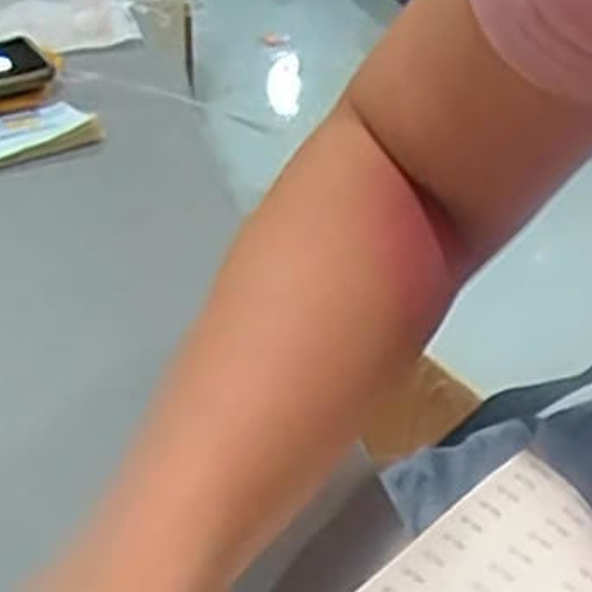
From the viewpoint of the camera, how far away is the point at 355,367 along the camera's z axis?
310 millimetres

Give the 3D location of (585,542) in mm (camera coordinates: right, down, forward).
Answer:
(97, 83, 346)

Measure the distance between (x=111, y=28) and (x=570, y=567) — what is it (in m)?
0.592

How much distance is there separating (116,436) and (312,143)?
151mm

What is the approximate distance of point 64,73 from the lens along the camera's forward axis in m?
0.698

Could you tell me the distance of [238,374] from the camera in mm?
280

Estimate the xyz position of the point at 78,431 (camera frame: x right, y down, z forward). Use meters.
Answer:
(-0.092, 0.057, 0.419)

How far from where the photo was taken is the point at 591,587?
327mm

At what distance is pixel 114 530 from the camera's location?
0.245 metres

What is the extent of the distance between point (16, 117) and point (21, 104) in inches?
0.65

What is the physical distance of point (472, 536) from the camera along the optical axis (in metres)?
0.343

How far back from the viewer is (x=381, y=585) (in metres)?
0.330

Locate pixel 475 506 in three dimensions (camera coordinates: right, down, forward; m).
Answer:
(0.062, 0.073, 0.353)

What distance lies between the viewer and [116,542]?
0.791ft

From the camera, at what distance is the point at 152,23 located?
82.4 centimetres

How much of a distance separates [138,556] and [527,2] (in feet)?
0.578
